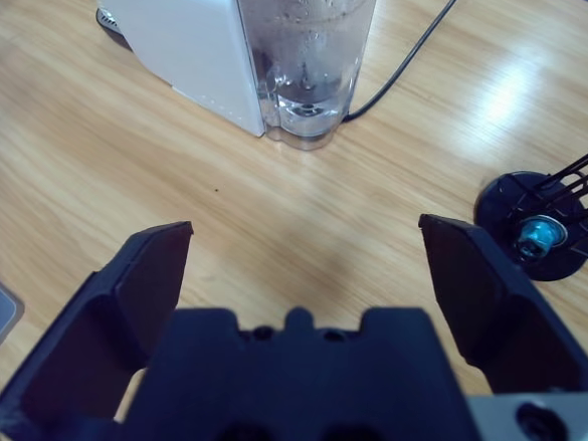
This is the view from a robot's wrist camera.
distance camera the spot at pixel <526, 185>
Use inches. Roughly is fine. 11 in
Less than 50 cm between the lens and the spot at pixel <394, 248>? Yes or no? Yes
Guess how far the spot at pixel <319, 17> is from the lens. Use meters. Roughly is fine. 0.18 m
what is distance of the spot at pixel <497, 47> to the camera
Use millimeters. 362 mm
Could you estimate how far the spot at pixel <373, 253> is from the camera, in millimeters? 285 mm
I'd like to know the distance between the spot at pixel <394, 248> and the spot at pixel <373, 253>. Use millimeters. 21 mm
